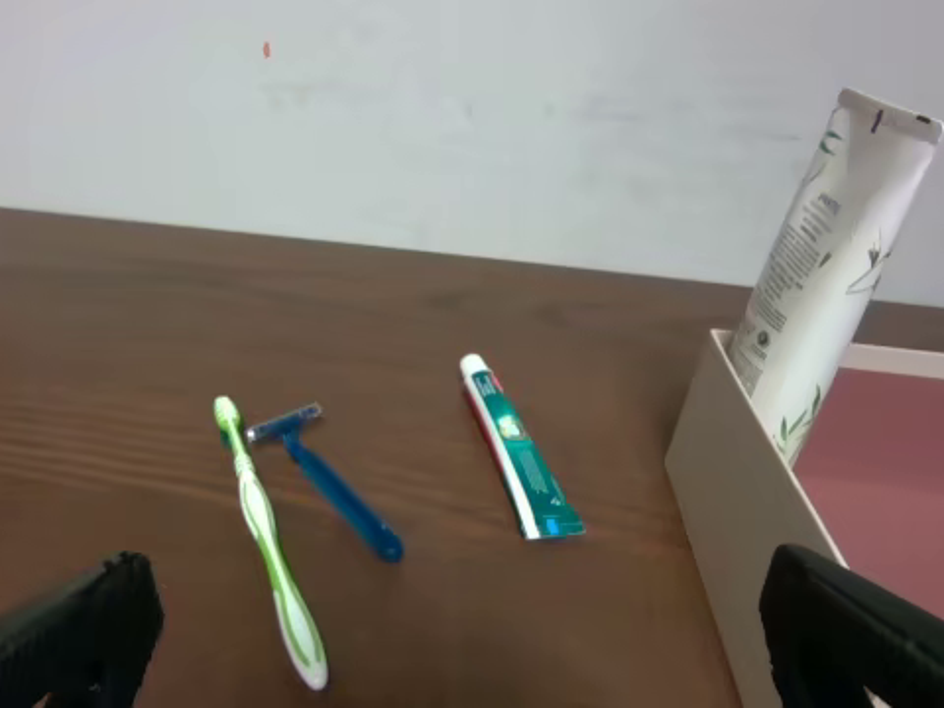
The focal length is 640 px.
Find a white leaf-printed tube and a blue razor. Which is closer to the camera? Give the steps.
White leaf-printed tube: pixel (880, 140), depth ~ 24.1 cm
Blue razor: pixel (280, 429), depth ~ 36.9 cm
Depths: 24.1 < 36.9
Closer to the camera: white leaf-printed tube
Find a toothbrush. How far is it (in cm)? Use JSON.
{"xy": [297, 630], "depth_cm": 25.4}
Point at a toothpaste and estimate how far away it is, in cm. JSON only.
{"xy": [543, 510], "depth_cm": 32.3}
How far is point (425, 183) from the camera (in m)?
0.584
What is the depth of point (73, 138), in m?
0.590
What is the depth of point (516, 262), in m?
0.615
